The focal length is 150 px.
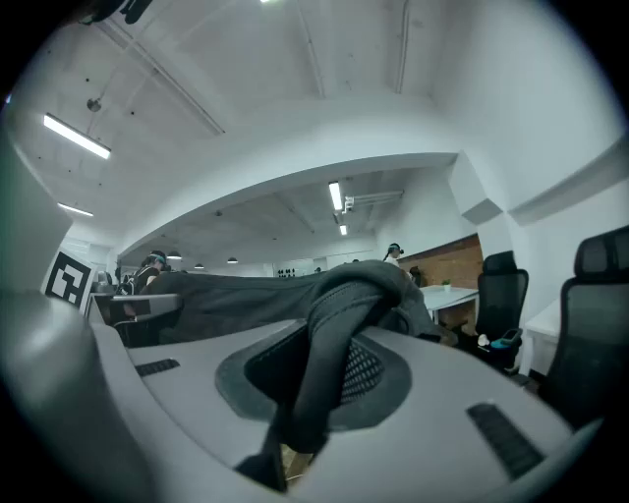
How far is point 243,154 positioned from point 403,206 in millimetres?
3031

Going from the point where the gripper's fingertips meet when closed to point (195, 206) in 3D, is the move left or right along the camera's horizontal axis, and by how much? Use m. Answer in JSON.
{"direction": "left", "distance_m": 1.416}

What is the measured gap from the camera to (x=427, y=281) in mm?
2409

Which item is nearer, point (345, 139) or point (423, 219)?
point (345, 139)

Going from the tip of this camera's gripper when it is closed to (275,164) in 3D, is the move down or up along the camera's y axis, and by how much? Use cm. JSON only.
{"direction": "up", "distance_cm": 83.3}

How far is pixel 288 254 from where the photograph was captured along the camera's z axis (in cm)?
531.3

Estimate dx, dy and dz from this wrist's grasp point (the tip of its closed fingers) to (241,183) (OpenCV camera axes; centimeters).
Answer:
(-72.8, -70.1, 119.3)

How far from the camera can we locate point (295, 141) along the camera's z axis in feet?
4.02

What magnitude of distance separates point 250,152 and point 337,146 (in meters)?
0.92

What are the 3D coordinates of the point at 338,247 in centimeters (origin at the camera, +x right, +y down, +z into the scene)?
(82.9, -7.2, 540.1)

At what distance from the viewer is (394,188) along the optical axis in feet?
9.80

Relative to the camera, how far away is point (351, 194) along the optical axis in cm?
333.2

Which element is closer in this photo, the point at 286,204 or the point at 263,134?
the point at 263,134

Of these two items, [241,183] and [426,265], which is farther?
[426,265]

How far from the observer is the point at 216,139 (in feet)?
5.10

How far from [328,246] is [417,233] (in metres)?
3.32

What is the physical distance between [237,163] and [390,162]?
1.53 meters

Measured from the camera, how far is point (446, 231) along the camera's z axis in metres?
1.60

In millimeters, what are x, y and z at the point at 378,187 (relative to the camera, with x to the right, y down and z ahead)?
(1397, -1378, 3017)

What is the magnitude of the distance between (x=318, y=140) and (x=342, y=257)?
4.43 metres

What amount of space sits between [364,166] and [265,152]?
0.96 m

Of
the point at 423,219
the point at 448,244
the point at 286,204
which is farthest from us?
the point at 286,204

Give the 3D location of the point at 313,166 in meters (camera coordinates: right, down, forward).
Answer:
(-0.025, -0.692, 1.149)

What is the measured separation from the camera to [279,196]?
3.28 metres

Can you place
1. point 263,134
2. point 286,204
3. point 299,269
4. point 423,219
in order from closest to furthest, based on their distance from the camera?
point 263,134 → point 423,219 → point 286,204 → point 299,269

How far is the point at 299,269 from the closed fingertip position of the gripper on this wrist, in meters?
5.86

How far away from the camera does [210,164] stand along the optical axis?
1.48 m
